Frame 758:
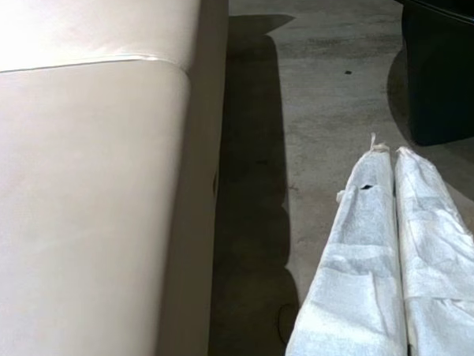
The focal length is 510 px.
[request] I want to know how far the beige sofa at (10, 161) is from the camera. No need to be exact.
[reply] Around 51 cm.
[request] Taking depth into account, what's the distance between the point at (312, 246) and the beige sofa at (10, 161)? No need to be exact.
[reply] Around 56 cm.
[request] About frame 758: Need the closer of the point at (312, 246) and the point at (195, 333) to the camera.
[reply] The point at (195, 333).
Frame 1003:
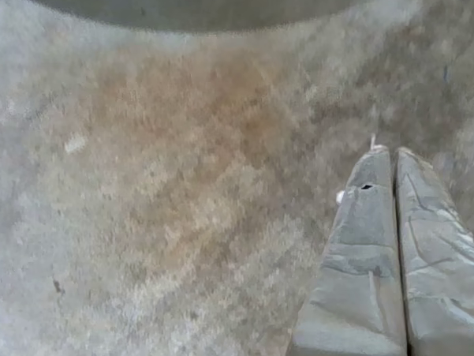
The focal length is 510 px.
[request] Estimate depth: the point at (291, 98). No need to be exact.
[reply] Around 61 cm.
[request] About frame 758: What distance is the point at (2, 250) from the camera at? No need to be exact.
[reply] Around 43 cm.
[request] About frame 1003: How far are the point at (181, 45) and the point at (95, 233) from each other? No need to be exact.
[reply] Around 25 cm.
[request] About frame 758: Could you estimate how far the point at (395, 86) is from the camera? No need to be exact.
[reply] Around 129 cm.
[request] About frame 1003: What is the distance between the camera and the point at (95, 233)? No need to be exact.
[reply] Around 64 cm.
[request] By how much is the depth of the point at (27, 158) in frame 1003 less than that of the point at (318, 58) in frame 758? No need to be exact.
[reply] 76 cm.
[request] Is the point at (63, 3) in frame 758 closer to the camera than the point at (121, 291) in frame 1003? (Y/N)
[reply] N.
